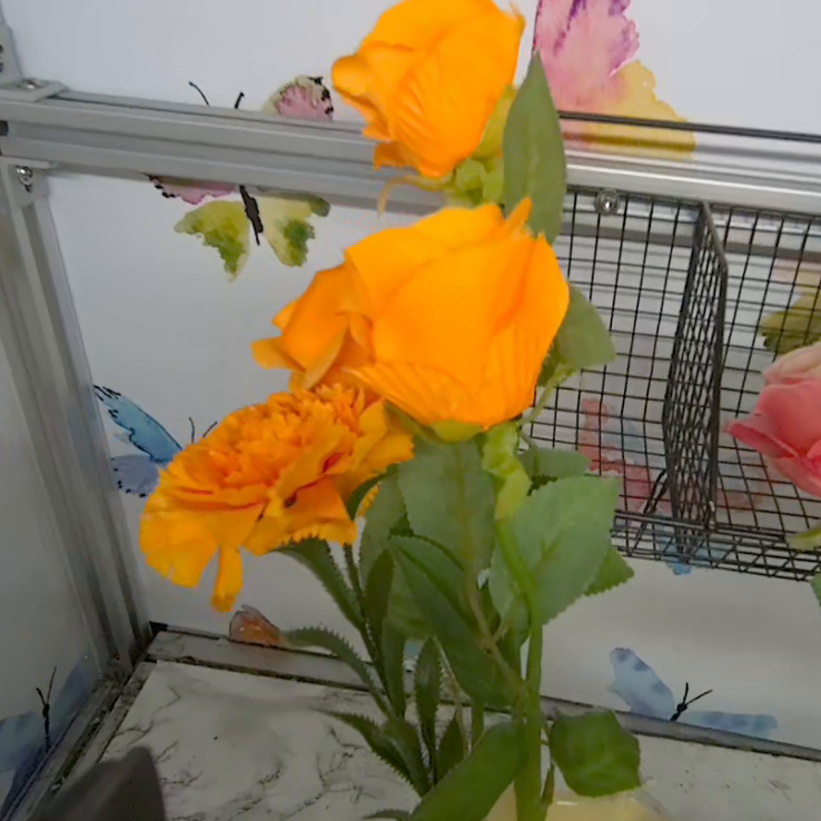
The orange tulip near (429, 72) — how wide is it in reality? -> About 6.1 cm
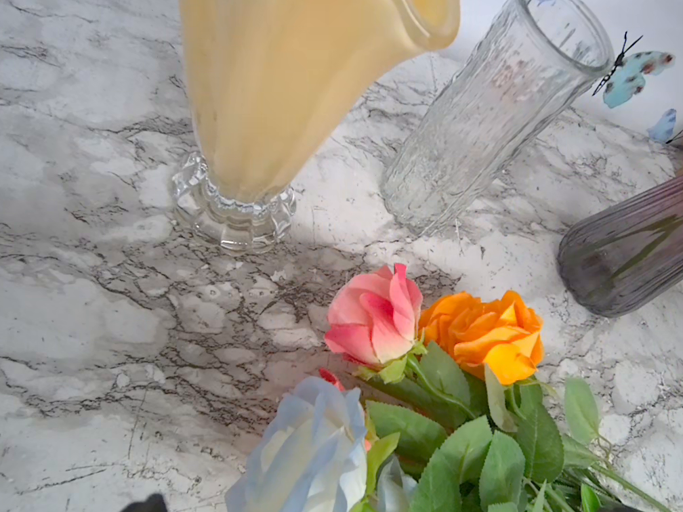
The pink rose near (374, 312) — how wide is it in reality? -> About 5.1 cm
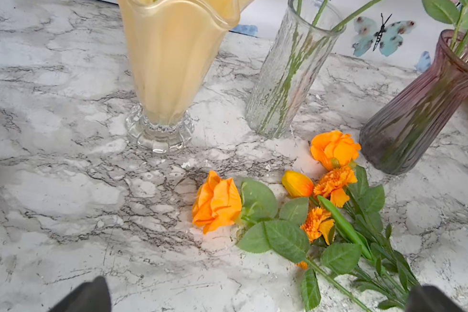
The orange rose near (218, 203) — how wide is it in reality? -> About 5.3 cm
